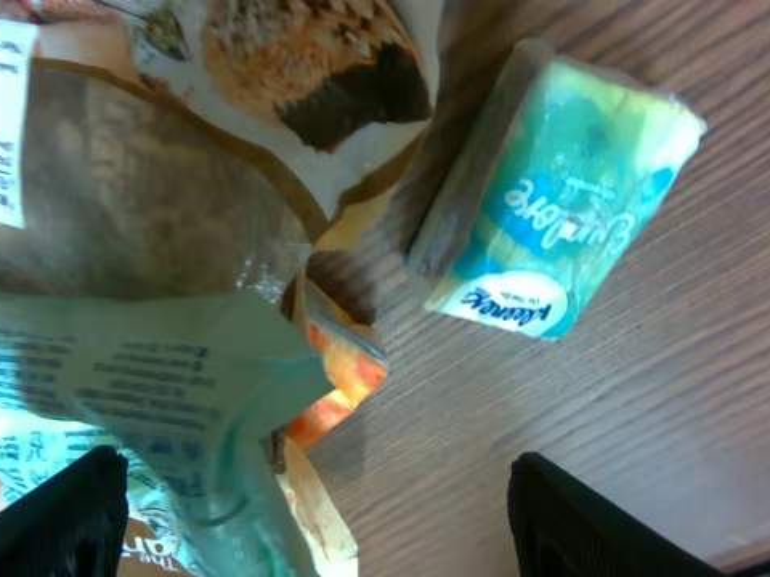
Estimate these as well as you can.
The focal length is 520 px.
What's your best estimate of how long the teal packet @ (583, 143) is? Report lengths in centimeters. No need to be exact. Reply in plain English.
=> Roughly 7 cm at its longest.
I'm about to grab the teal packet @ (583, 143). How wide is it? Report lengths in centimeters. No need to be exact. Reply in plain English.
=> I'd estimate 5 cm.
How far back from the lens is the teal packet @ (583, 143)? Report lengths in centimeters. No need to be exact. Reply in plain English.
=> Roughly 12 cm.
